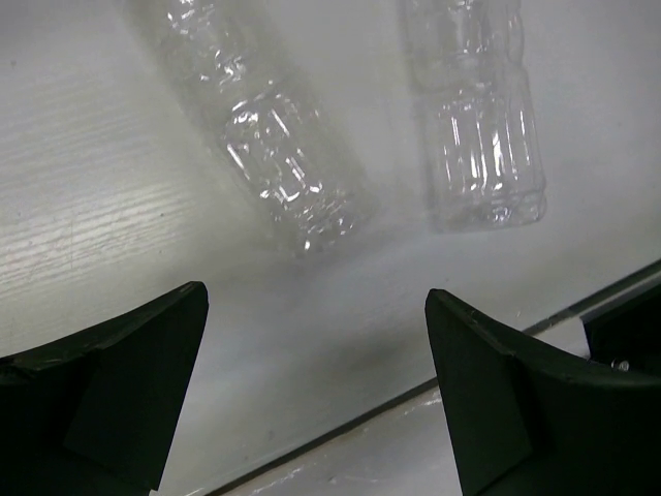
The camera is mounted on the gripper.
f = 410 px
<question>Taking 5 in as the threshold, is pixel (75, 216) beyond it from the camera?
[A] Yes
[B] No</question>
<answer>[A] Yes</answer>
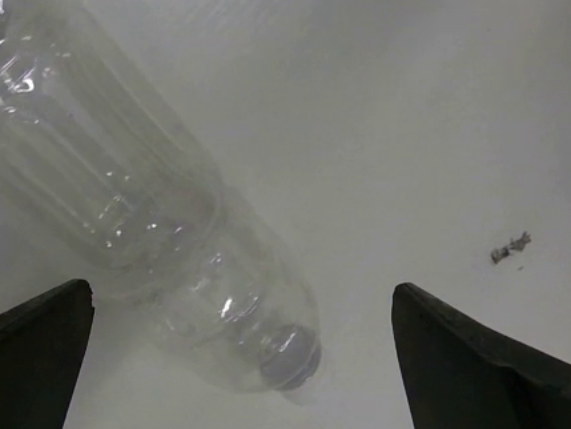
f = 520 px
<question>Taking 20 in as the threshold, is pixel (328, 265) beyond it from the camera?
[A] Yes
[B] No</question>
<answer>[B] No</answer>
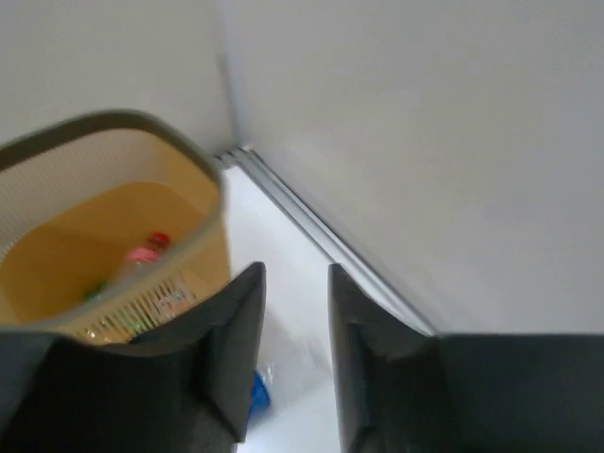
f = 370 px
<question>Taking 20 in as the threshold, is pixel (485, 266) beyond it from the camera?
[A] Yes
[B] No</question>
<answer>[B] No</answer>
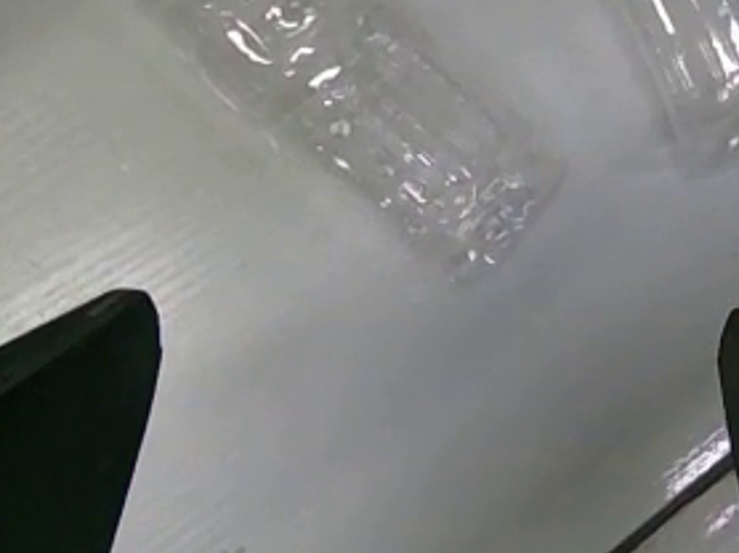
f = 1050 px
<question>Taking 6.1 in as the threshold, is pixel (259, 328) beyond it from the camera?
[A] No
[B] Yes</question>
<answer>[B] Yes</answer>
